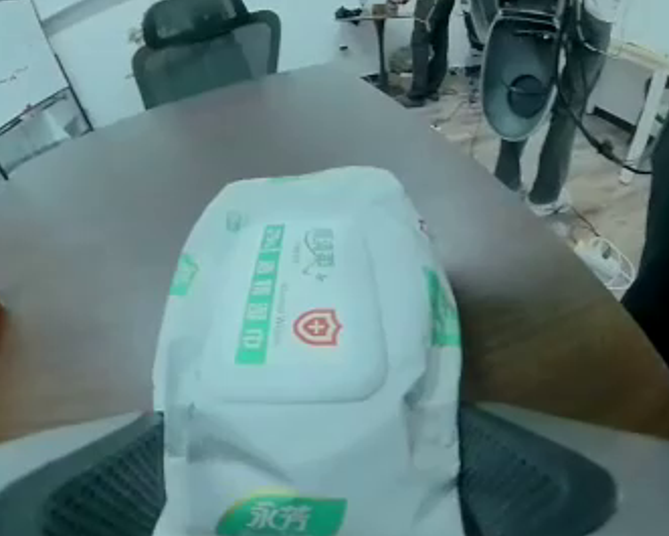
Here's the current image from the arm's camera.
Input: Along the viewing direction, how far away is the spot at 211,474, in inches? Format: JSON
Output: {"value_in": 3.2}
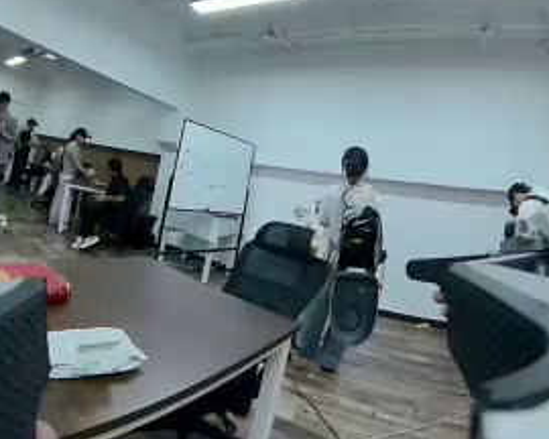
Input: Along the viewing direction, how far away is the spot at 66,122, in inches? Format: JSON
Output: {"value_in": 205.9}
